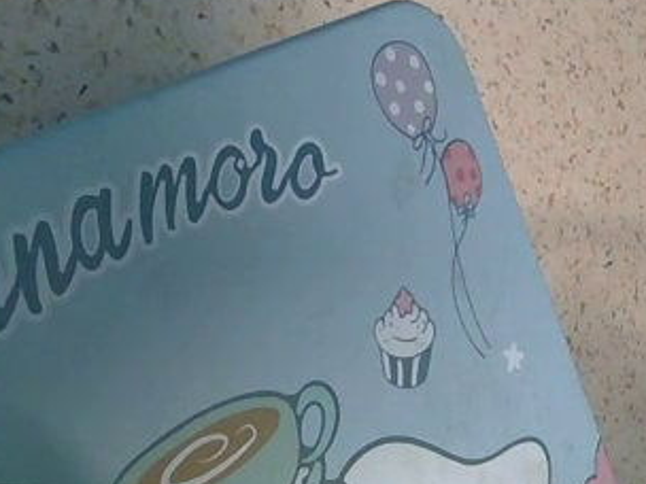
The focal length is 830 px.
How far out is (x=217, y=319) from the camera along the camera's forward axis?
11.6cm

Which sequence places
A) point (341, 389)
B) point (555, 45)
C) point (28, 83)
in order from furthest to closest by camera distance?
point (555, 45), point (28, 83), point (341, 389)

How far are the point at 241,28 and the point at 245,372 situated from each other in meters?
0.125

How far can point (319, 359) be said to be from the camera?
0.409 ft

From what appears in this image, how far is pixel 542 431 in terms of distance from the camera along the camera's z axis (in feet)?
0.497

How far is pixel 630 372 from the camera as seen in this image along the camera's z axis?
0.321 meters

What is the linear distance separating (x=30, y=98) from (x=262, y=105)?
78 mm

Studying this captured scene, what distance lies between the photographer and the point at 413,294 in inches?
5.41

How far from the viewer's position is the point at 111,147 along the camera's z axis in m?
0.110

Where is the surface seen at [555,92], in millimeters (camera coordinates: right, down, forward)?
(88, -57, 306)

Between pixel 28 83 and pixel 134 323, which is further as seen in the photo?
pixel 28 83

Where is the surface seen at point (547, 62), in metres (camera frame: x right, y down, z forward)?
(0.084, -0.068, 0.305)

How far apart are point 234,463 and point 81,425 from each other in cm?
2.2

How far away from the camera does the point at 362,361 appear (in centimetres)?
13.0

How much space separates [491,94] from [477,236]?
0.476 ft

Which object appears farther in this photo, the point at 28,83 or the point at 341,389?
the point at 28,83

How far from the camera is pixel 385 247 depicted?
13.5 centimetres

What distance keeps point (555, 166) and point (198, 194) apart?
0.213 m

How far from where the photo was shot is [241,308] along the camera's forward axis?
118 mm

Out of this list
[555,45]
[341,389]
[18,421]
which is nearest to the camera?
[18,421]

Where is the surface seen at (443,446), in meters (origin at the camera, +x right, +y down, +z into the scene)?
(0.020, 0.035, 0.137)

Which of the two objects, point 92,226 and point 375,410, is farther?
point 375,410

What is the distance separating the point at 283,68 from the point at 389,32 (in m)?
0.026
